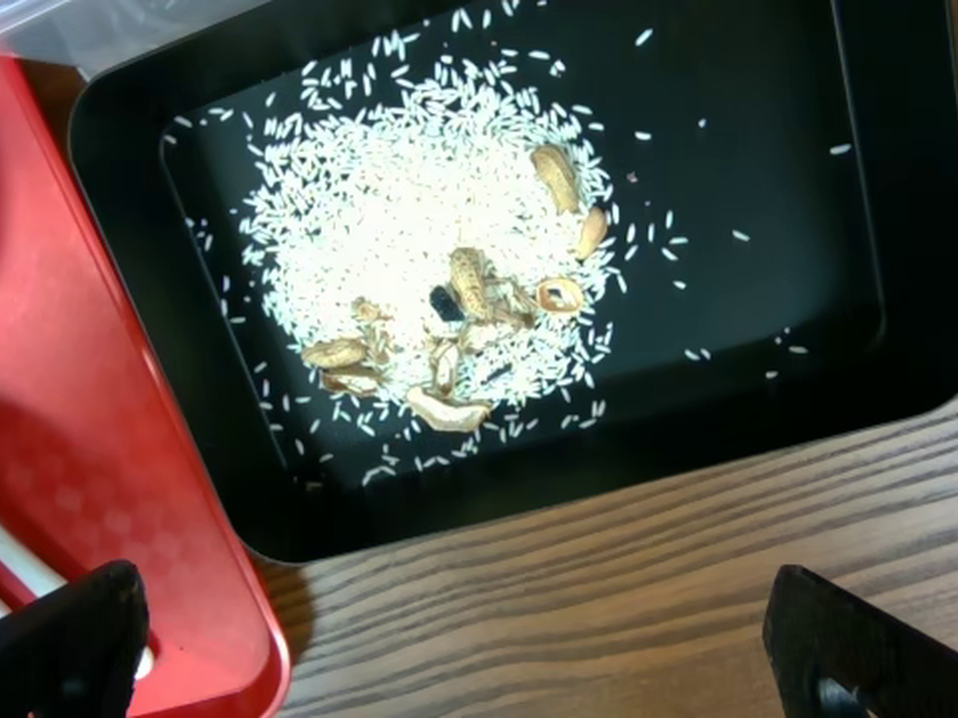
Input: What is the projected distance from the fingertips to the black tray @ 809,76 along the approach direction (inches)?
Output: 6.7 in
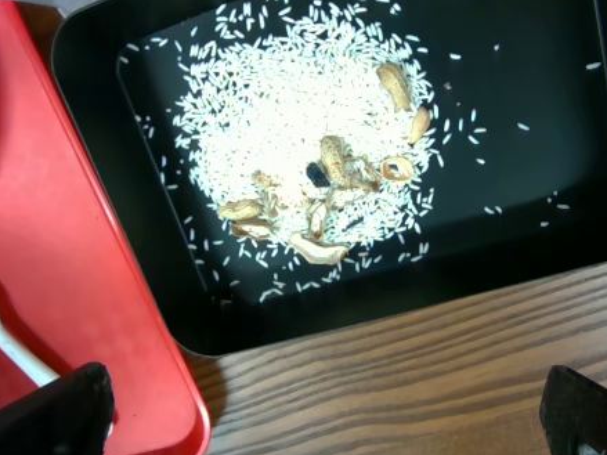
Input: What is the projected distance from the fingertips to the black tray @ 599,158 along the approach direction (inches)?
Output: 6.2 in
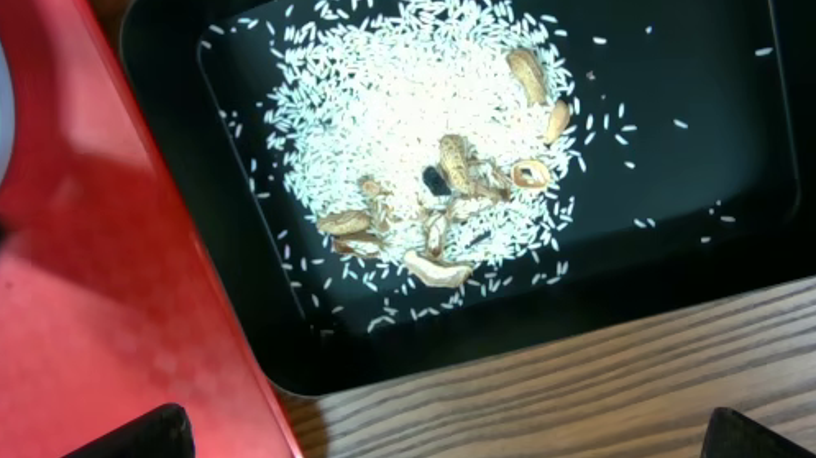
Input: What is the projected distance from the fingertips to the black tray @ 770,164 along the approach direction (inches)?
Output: 6.2 in
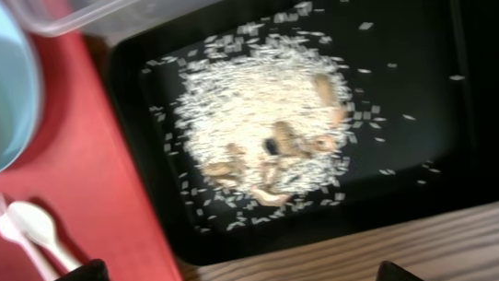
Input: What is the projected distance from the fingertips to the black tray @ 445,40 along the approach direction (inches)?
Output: 6.6 in
